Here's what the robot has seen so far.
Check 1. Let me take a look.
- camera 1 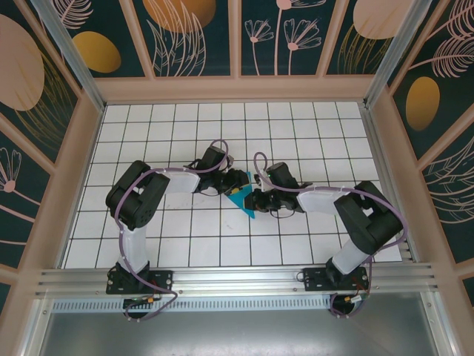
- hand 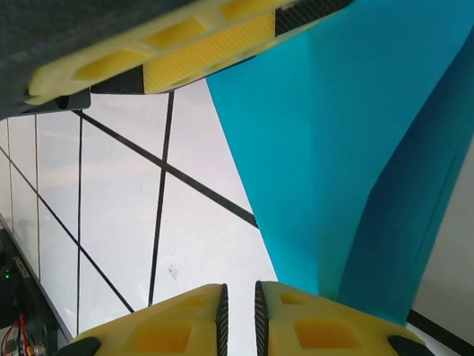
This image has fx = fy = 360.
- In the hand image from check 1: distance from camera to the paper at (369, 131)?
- 91 millimeters
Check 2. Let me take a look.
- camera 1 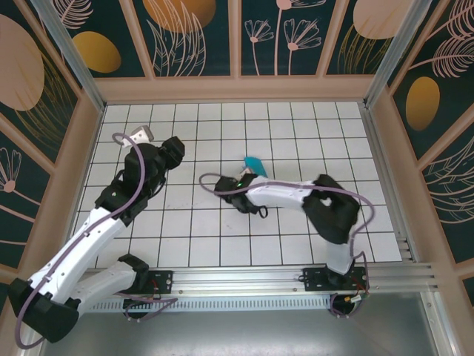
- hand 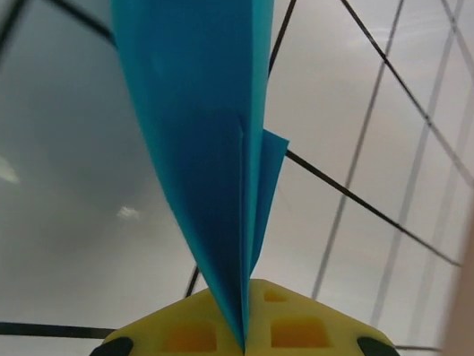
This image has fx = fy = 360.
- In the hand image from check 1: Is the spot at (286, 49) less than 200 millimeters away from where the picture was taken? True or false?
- true
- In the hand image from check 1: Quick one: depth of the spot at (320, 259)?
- 107 millimeters
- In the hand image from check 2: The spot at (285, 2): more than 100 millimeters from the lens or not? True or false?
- true
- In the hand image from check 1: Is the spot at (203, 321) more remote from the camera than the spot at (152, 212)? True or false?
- false
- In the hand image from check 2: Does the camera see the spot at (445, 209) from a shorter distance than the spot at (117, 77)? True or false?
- false
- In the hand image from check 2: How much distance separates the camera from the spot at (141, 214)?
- 137 millimeters
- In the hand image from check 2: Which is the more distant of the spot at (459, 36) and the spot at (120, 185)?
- the spot at (459, 36)
